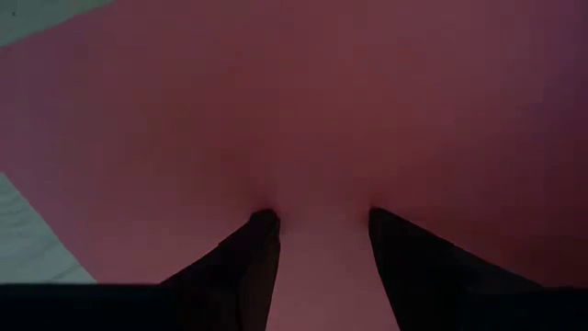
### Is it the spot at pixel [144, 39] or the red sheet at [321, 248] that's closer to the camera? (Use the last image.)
the spot at pixel [144, 39]

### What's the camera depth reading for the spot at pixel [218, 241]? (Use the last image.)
4.4 inches

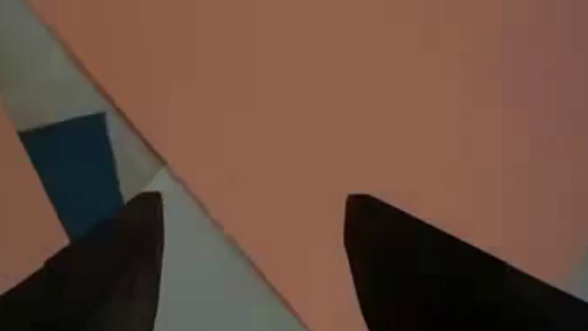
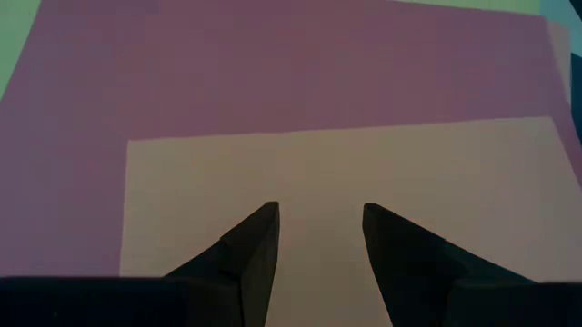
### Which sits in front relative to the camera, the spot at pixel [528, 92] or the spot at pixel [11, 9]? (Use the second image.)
the spot at pixel [11, 9]

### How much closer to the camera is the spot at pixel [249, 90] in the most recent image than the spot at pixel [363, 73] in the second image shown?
1.1 inches

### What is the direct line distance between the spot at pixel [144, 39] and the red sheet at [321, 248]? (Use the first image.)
3.6 inches

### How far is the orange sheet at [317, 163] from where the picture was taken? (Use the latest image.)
5.8 inches

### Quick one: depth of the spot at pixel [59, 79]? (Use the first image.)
3.4 inches

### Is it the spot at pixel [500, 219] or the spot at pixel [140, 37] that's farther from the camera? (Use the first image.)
the spot at pixel [500, 219]

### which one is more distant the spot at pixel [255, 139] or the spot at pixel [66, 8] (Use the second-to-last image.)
the spot at pixel [255, 139]

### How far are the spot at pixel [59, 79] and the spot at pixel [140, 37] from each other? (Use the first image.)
1.1 inches

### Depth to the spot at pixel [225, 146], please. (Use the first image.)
3.9 inches

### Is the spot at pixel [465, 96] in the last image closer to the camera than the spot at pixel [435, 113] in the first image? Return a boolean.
false

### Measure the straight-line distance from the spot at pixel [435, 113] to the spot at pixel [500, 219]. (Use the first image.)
2.1 inches

